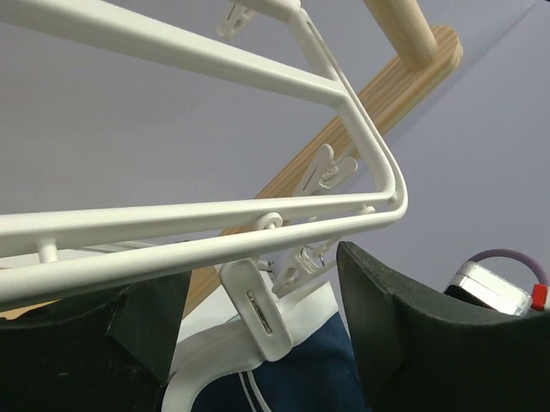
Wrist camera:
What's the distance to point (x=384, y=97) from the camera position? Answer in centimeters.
I'd say 29.8 centimeters.
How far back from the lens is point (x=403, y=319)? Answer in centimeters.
Roughly 7.6 centimeters.
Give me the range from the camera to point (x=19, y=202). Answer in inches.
21.2 inches, roughly.
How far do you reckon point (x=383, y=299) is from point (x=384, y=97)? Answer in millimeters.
Somewhere around 253 millimeters.
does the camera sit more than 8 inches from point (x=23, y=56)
yes
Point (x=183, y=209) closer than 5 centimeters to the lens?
no
